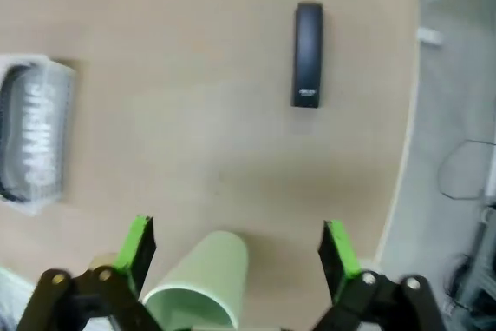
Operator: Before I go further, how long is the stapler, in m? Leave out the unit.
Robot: 0.113
